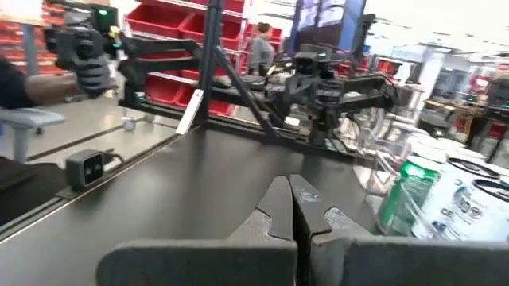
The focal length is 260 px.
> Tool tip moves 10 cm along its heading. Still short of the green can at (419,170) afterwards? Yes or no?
yes
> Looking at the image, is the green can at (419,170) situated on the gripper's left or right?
The green can at (419,170)? right.
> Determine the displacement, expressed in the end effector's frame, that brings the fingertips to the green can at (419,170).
You'd move 21.7 cm right, 10.6 cm down and 22.8 cm forward.
